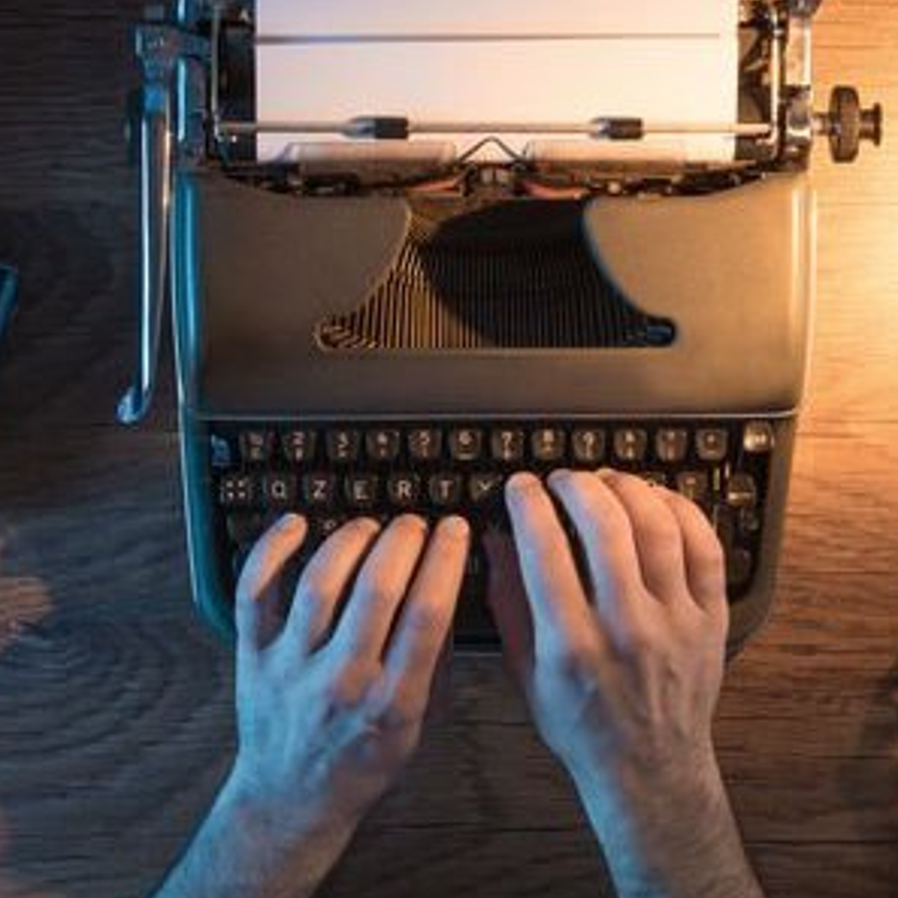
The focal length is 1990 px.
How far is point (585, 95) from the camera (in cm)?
80.7
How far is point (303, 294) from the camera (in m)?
0.827
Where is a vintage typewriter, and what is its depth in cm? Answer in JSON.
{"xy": [476, 297], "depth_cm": 86.2}
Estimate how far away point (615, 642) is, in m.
0.873
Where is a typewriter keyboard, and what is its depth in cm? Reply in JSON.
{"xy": [476, 482], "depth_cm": 86.9}
